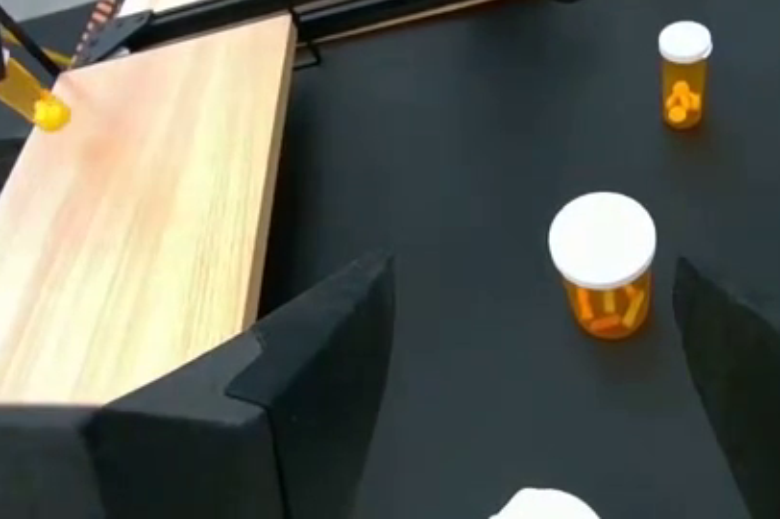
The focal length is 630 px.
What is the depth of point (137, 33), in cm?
53.9
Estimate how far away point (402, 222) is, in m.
0.38
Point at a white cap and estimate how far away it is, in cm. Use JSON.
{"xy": [600, 233], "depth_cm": 26.5}
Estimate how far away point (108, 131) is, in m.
0.42
